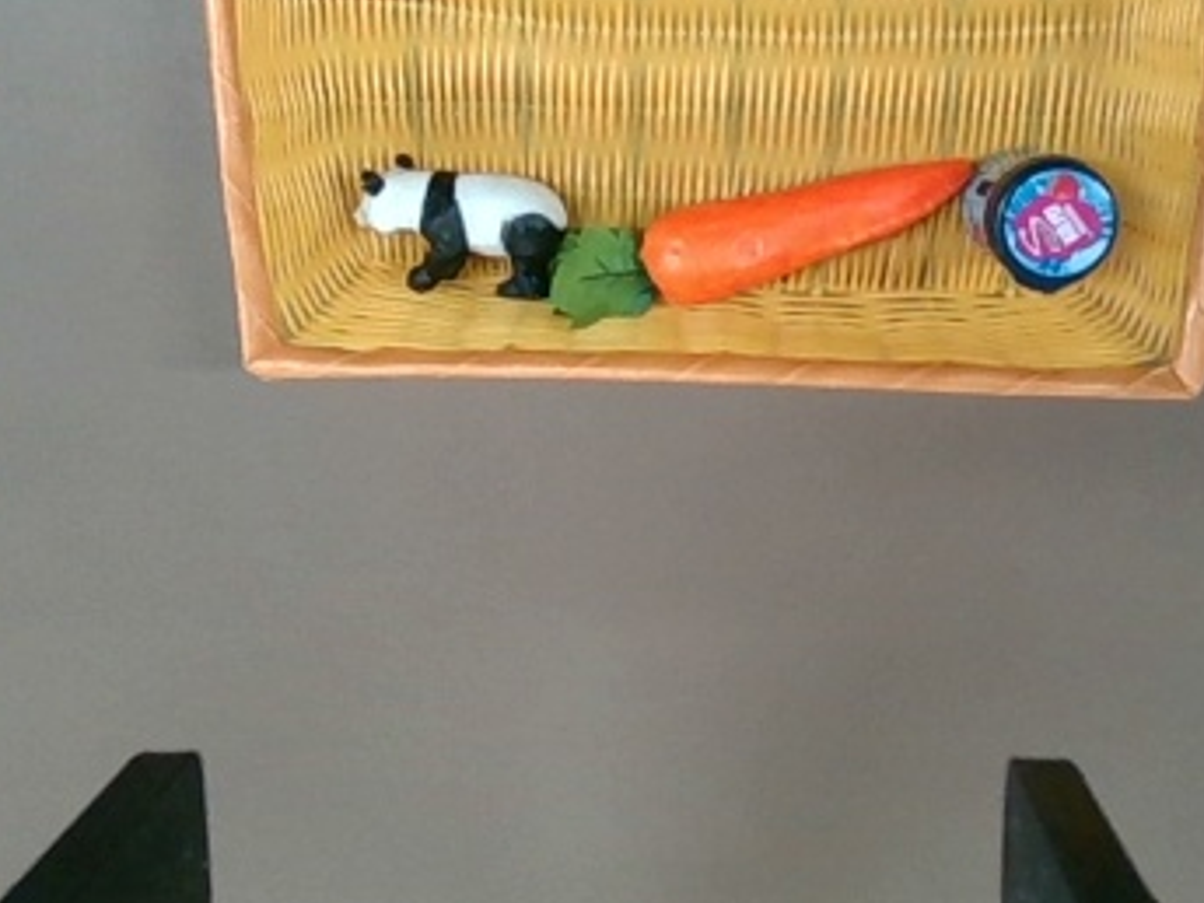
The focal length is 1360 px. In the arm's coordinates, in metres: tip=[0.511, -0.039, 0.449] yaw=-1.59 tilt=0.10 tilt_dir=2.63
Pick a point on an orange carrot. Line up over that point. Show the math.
Orange carrot: at (715, 250)
Spot straight below the gripper: (711, 301)
Offset right in the picture ≈ 0.002 m
Offset up in the picture ≈ 0.023 m
Picture right, in the arm's axes = (cos(yaw), sin(yaw)) = (cos(-1.59), sin(-1.59)) = (-0.019, -1.000)
Picture up, in the arm's axes = (-sin(yaw), cos(yaw)) = (1.000, -0.019)
Move = offset right × picture right + offset up × picture up = 0.002 × (-0.019, -1.000) + 0.023 × (1.000, -0.019) = (0.023, -0.002) m
New position = tip + move = (0.511, -0.039) + (0.023, -0.002) = (0.534, -0.041) m
Length of the move = √(0.023² + (-0.002)²) = 0.023 m
Already lined up (within 0.02 m)? 0.023 ≥ 0.02, so no
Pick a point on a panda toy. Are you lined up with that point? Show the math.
Panda toy: at (481, 215)
Spot straight below the gripper: (711, 301)
Offset right in the picture ≈ -0.097 m
Offset up in the picture ≈ 0.039 m
Picture right, in the arm's axes = (cos(yaw), sin(yaw)) = (cos(-1.59), sin(-1.59)) = (-0.019, -1.000)
Picture up, in the arm's axes = (-sin(yaw), cos(yaw)) = (1.000, -0.019)
Move = offset right × picture right + offset up × picture up = -0.097 × (-0.019, -1.000) + 0.039 × (1.000, -0.019) = (0.041, 0.096) m
New position = tip + move = (0.511, -0.039) + (0.041, 0.096) = (0.552, 0.057) m
Length of the move = √(0.041² + 0.096²) = 0.104 m
Lined up (within 0.02 m)? 0.104 ≥ 0.02, so no
